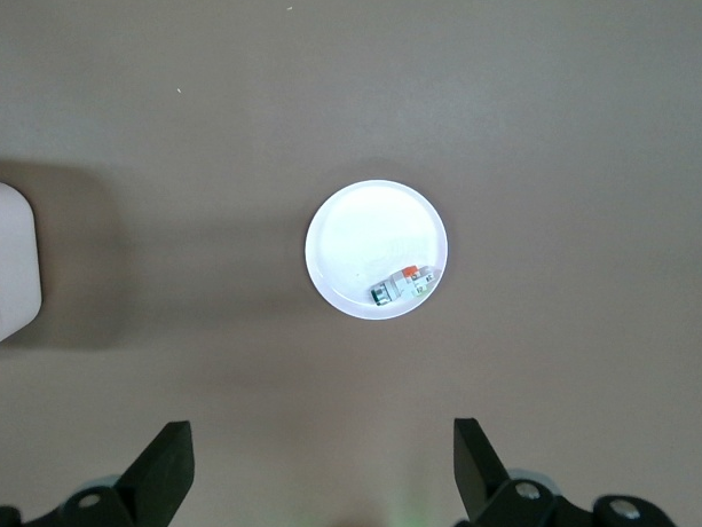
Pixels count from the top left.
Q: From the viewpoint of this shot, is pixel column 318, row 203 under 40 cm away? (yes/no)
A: No.
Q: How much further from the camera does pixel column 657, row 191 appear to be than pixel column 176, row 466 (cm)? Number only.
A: 44.2
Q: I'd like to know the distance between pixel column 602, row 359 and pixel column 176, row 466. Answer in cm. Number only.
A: 65.0
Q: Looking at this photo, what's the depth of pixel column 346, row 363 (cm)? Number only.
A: 62.9
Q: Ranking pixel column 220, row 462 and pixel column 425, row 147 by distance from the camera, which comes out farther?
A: pixel column 220, row 462
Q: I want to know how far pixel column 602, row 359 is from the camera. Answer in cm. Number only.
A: 63.0
